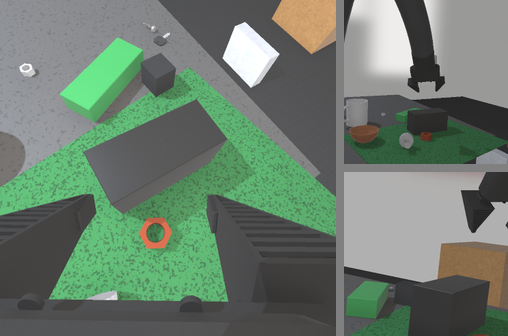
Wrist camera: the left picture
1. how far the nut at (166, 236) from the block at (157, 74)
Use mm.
Straight line: 256 mm.
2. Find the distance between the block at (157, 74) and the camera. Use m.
0.316 m from the camera.
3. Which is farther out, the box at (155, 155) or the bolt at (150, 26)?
That would be the bolt.
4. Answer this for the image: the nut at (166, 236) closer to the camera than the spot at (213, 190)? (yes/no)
yes
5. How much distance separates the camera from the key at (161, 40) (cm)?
40.4 cm from the camera.
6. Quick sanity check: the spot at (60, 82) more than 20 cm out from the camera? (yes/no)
yes
